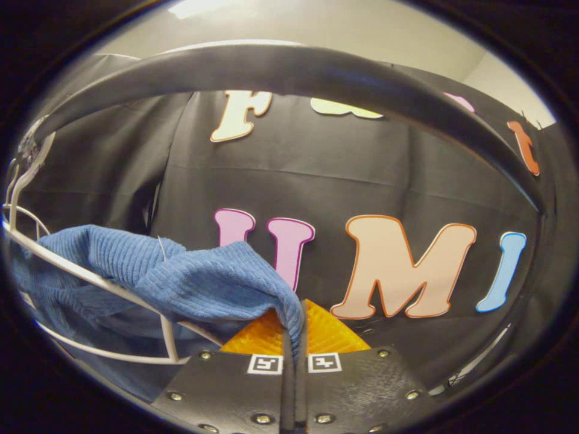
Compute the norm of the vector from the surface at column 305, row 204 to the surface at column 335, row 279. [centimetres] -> ~21.5 centimetres
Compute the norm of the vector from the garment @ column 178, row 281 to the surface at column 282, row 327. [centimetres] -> ~6.8 centimetres
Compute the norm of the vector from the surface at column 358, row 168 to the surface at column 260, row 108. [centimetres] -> ~39.9 centimetres
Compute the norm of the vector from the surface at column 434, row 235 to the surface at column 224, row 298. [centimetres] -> ~45.3 centimetres
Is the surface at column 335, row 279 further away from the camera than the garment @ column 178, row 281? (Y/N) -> Y
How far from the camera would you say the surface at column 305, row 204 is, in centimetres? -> ~45.0 centimetres
